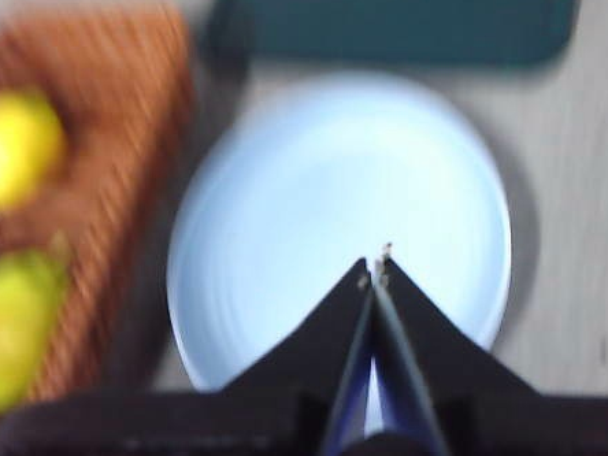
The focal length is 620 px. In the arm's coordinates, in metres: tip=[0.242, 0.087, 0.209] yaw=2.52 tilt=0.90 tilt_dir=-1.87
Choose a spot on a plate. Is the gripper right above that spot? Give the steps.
Plate: at (336, 196)
Going straight down, the gripper lands at: (530, 398)
Offset right in the picture ~ -0.105 m
Offset up in the picture ~ 0.118 m
Picture right, in the arm's axes = (cos(yaw), sin(yaw)) = (cos(2.52), sin(2.52)) = (-0.813, 0.582)
Picture up, in the arm's axes = (-sin(yaw), cos(yaw)) = (-0.582, -0.813)
Move = offset right * picture right + offset up * picture up = -0.105 * (-0.813, 0.582) + 0.118 * (-0.582, -0.813) = (0.017, -0.157) m
Goal = tip + move = (0.242, 0.087) + (0.017, -0.157) = (0.259, -0.070) m
Length of the move = sqrt(0.017**2 + (-0.157)**2) = 0.158 m
Lined up (within 0.02 m)? 0.158 >= 0.02, so no
